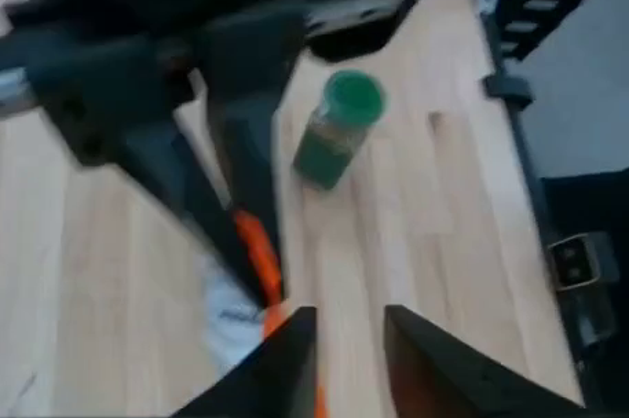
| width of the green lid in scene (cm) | 4.0 |
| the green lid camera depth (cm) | 30.4 |
